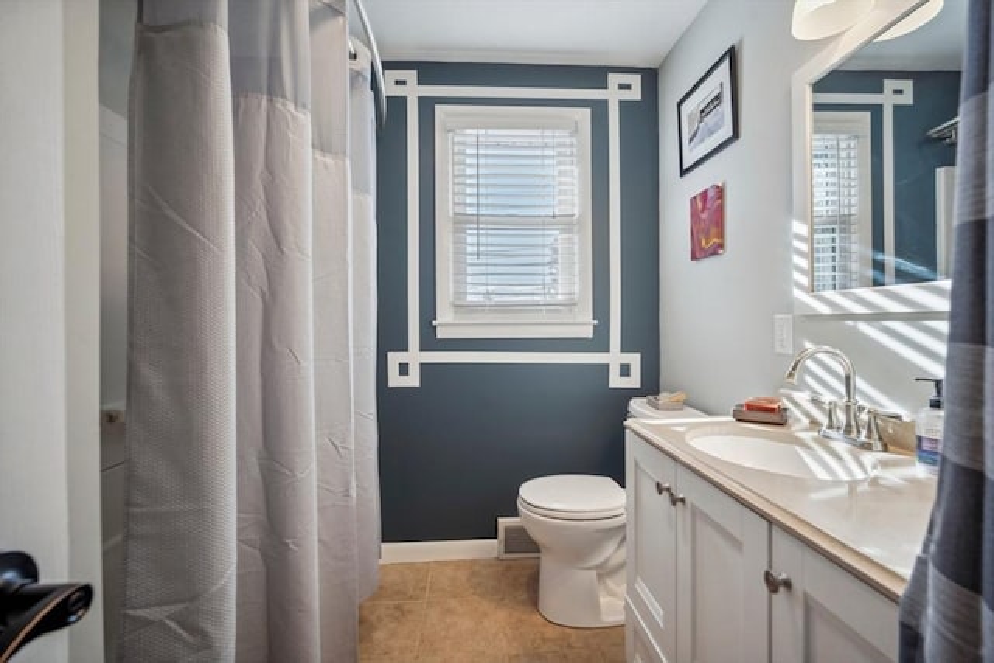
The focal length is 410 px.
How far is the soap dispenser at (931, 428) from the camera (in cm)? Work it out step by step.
Edges: (930, 377), (929, 467)
Real size ≈ 17.8 cm
Apparent size = √((930 − 929)² + (467 − 377)²) = 90 px
Depth = focal length × real size / apparent size = 410 × 17.8 / 90 = 81.1 cm
